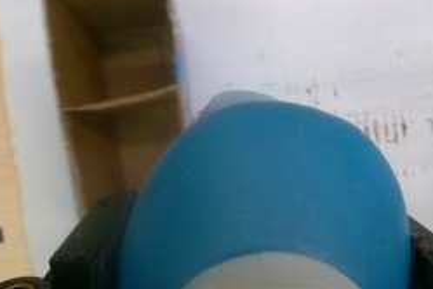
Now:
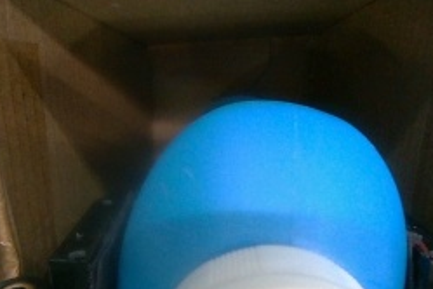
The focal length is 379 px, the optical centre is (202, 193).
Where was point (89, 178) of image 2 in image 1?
[94, 164]
